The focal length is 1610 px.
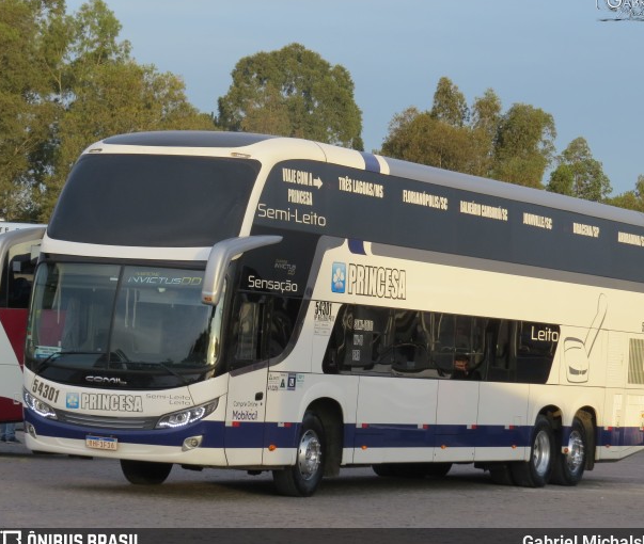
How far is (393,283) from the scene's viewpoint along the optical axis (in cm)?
1919

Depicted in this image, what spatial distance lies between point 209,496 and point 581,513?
13.3ft

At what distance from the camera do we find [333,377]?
18.1m

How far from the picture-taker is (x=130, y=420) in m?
16.3

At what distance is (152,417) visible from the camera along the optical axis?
16.2 meters

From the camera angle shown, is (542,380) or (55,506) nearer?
(55,506)

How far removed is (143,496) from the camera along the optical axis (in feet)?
54.9

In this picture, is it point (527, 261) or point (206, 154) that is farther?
point (527, 261)

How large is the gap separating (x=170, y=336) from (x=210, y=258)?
3.83 ft

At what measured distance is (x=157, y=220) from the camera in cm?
1673

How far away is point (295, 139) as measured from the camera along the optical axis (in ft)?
59.3

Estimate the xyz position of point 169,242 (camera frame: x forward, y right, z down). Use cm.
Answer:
(1656, -157, -30)

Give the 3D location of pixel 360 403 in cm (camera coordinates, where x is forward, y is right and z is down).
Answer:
(1861, 44, 152)

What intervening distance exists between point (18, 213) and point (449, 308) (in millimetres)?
60410

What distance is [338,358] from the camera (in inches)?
717

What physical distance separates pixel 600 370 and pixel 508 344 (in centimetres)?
301

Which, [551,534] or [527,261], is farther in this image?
[527,261]

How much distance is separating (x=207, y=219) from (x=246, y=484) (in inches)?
171

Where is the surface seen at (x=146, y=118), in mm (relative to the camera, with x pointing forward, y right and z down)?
(68317, -7425, -6497)

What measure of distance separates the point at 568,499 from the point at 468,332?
2.49m

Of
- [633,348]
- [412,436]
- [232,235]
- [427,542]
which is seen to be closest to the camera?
[427,542]

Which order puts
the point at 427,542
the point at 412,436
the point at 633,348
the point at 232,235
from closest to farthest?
the point at 427,542 → the point at 232,235 → the point at 412,436 → the point at 633,348

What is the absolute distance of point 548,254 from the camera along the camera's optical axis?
898 inches
